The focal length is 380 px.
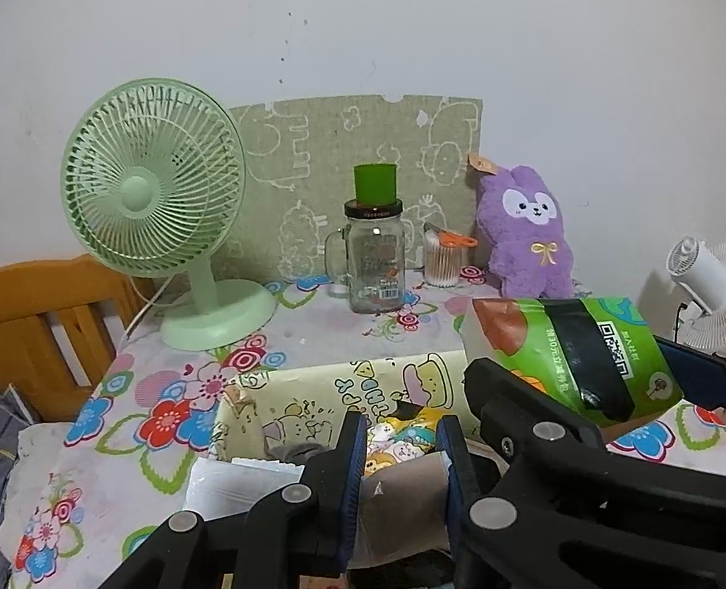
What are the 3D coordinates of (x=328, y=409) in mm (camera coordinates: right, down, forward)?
(-23, 75, 237)

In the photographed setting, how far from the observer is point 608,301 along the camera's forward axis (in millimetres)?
122

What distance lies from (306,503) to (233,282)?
1.716 feet

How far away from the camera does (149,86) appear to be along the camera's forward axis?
276mm

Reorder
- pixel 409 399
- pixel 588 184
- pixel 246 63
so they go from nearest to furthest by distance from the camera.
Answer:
pixel 409 399 → pixel 246 63 → pixel 588 184

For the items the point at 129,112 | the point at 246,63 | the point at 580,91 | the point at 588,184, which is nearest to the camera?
the point at 129,112

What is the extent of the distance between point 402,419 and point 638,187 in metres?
0.703

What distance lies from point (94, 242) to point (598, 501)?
0.460m

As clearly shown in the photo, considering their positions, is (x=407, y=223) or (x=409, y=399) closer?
(x=409, y=399)

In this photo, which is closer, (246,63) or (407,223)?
(246,63)

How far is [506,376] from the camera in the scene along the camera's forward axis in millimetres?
96

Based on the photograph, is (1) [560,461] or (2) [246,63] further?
(2) [246,63]

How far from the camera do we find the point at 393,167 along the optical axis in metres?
0.435

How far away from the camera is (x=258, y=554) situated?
55 mm

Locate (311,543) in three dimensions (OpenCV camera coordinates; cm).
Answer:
(-1.2, 5.0, 6.3)

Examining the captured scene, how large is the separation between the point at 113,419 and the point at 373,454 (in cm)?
31.5

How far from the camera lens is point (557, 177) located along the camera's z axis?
0.572 metres

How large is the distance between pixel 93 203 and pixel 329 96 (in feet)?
1.156

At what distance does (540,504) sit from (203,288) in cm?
48.6

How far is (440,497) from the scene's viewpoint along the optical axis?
88 millimetres

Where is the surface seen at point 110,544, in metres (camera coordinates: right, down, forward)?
(-0.208, 0.188, 0.195)

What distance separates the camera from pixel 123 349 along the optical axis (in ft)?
1.472

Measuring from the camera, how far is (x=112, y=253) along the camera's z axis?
1.120 feet
